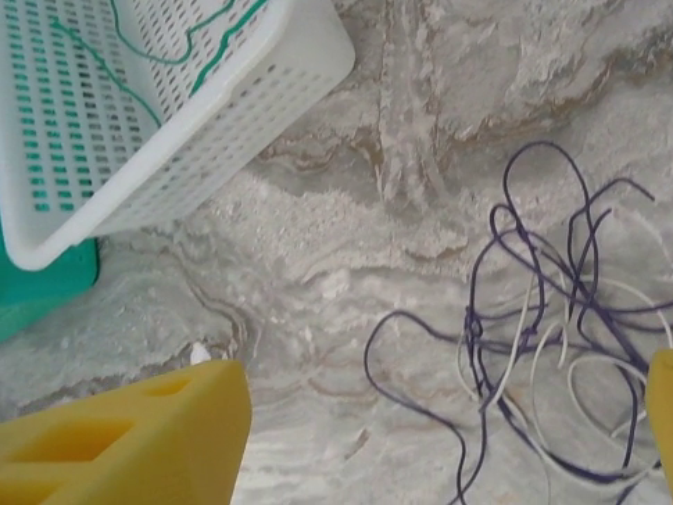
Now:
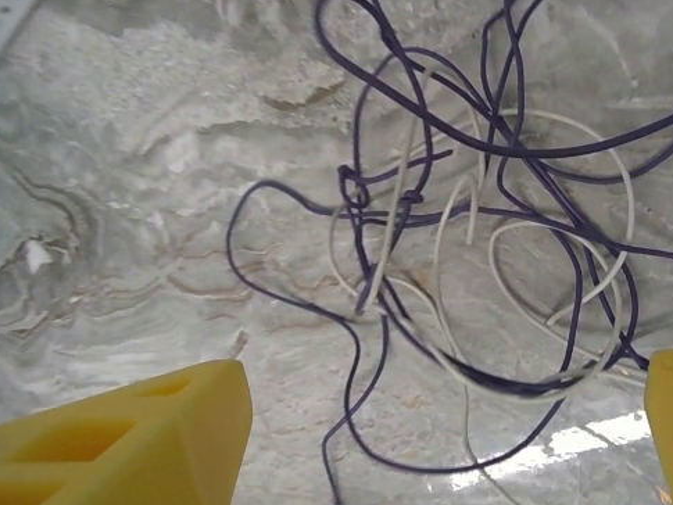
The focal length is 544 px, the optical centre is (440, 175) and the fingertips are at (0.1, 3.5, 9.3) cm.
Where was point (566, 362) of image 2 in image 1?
[626, 462]
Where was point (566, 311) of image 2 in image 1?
[625, 426]
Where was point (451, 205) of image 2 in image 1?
[545, 339]
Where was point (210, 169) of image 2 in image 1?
[356, 299]
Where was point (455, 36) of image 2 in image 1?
[549, 222]
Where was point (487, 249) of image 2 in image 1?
[567, 375]
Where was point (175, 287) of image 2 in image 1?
[313, 389]
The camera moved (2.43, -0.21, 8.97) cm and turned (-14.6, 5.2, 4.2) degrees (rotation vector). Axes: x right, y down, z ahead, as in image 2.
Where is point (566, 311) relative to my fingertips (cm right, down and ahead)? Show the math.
Match in image 1: (625, 426)
Lens distortion: small
With the camera's turn undone = (625, 426) rotated by (14.6, -5.2, -4.2) degrees = (571, 258)
Shift in y = 258 − 311 = -53 px
Pixels from centre = 258 − 175 = 83 px
Depth = (focal length × move down − pixels from centre × move ahead) ÷ shift = (544 × (-0.21) − 83 × 8.97) ÷ (-53) = (-114.24 − 744.51) ÷ (-53) = -858.75 ÷ (-53) = 16.2 cm
Right of the camera = (x − centre x) × depth ÷ focal length = (566 − 440) × 16.2 ÷ 544 = 3.8 cm
Down from the camera = (y − centre y) × depth ÷ focal length = (311 − 175) × 16.2 ÷ 544 = 4.0 cm
Offset = (right, down, depth) − fingertips = (3.8, 4.0, 16.2) − (0.1, 3.5, 9.3) = (3.7, 0.5, 6.9) cm
Is that point where the fingertips would close? no
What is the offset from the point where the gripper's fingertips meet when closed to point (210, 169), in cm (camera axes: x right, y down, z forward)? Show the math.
Match in image 1: (356, 299)
Lens distortion: small
With the camera's turn undone = (356, 299) rotated by (14.6, -5.2, -4.2) degrees = (312, 167)
Shift in x = 312 − 210 = 102 px
Pixels from centre = 312 − 440 = -128 px
Depth = (focal length × move right − pixels from centre × move ahead) ÷ shift = (544 × 2.43 − (-128) × 8.97) ÷ 102 = (1321.92 − (-1148.16)) ÷ 102 = 2470.08 ÷ 102 = 24.2 cm
Right of the camera = (x − centre x) × depth ÷ focal length = (210 − 440) × 24.2 ÷ 544 = -10.2 cm
Down from the camera = (y − centre y) × depth ÷ focal length = (169 − 175) × 24.2 ÷ 544 = -0.3 cm
Offset = (right, down, depth) − fingertips = (-10.2, -0.3, 24.2) − (0.1, 3.5, 9.3) = (-10.3, -3.8, 14.9) cm
Is that point where the fingertips would close? no
